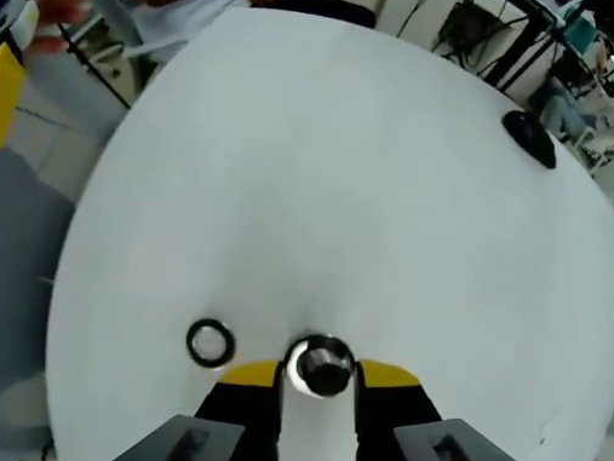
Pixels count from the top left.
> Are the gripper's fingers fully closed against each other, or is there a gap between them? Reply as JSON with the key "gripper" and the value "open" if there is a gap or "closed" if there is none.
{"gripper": "open"}
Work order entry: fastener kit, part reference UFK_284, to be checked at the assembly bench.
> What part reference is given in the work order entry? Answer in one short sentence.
The part reference is UFK_284.
> Is the surface at (353,254) located more distant from the camera compared to the surface at (316,50)? Reply YES or NO.
NO.
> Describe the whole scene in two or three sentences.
A gripper reaches over a white, rounded table, with a shiny metallic cylindrical object between its fingertips. A small dark ring lies on the table to the left, and a black object sits near the table's edge at the upper right. Cables and other clutter are visible in the background beyond the table.
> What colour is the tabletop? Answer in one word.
White
> Give the depth of the point at (191,344) relative to the camera.
14.6 centimetres.
> How far does the camera sit from the surface at (458,228)?
18.8 centimetres.
